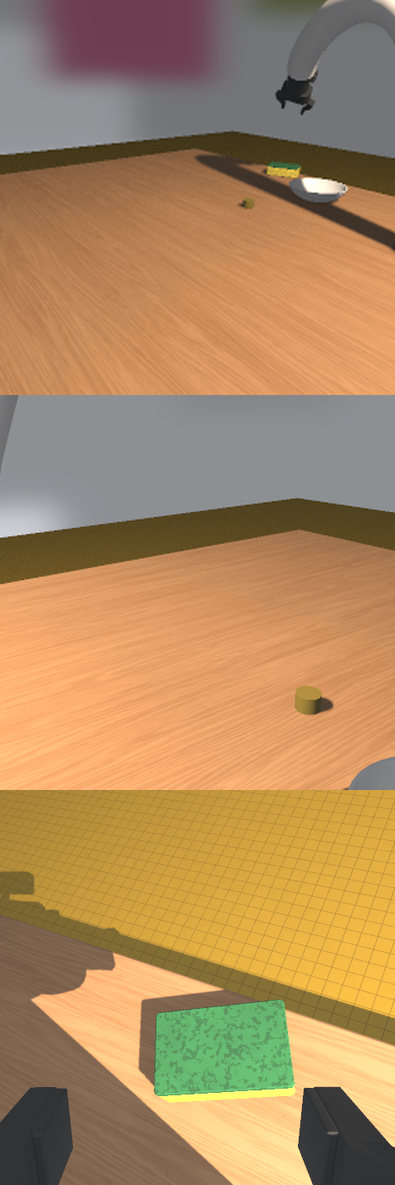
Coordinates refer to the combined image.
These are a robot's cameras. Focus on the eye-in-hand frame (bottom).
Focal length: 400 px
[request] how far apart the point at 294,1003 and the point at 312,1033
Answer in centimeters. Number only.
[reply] 73.6
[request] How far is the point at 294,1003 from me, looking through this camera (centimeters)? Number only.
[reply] 103.5
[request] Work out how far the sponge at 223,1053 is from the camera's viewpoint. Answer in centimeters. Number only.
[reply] 29.0
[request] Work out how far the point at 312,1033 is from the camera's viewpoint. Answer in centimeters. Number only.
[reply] 31.6
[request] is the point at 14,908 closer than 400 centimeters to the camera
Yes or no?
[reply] Yes.
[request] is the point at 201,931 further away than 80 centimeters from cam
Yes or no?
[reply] Yes.
